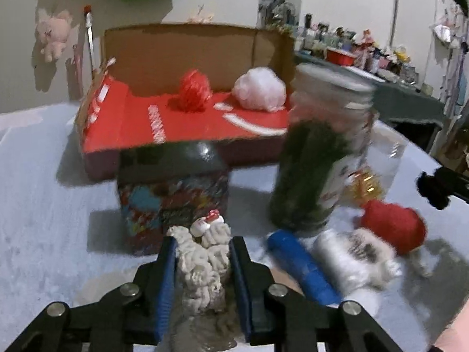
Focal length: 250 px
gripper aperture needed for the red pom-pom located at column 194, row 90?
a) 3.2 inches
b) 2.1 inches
b
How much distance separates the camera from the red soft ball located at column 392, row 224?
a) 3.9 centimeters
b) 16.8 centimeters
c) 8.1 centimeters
b
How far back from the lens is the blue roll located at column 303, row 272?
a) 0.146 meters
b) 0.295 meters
a
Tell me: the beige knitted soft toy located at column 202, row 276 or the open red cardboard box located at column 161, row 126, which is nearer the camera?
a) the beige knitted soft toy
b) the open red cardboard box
a
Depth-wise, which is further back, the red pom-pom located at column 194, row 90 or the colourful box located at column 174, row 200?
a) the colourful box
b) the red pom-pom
b
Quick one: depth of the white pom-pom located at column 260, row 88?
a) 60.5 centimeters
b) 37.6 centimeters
b
